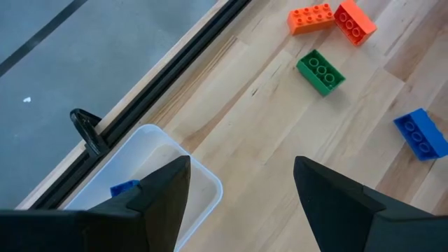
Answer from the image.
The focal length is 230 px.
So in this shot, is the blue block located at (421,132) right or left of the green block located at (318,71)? right
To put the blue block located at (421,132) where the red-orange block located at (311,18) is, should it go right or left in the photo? left
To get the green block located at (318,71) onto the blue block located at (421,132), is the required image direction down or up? down
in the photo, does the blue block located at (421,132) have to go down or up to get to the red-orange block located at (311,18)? up
